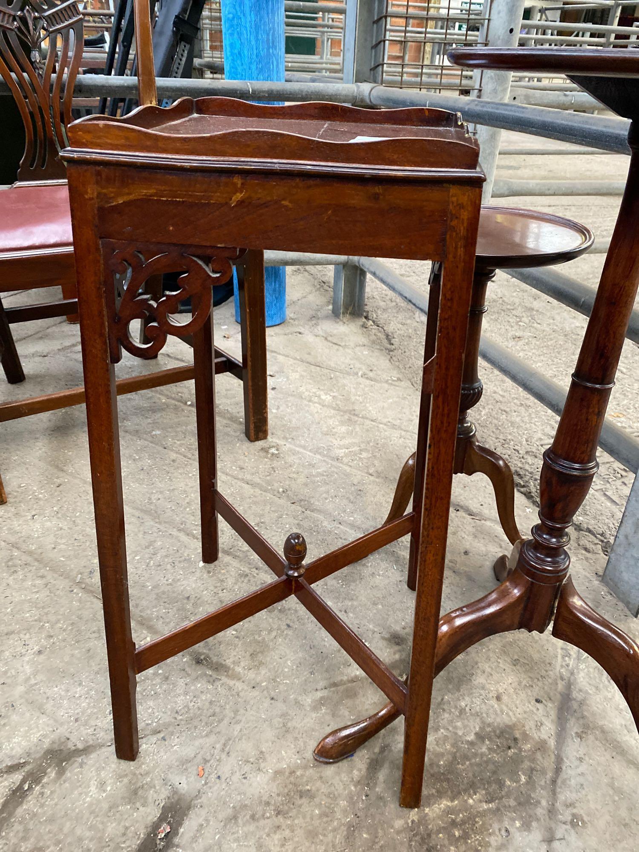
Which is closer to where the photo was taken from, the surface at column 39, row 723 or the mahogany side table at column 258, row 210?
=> The mahogany side table at column 258, row 210.
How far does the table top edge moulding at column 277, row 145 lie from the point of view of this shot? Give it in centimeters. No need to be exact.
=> 70 cm.
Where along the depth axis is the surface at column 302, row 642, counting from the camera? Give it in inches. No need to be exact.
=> 40 in.
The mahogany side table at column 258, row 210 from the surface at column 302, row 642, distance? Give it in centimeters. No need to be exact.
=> 52 cm.
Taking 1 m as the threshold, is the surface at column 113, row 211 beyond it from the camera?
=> No.
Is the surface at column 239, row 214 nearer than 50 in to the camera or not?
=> Yes.
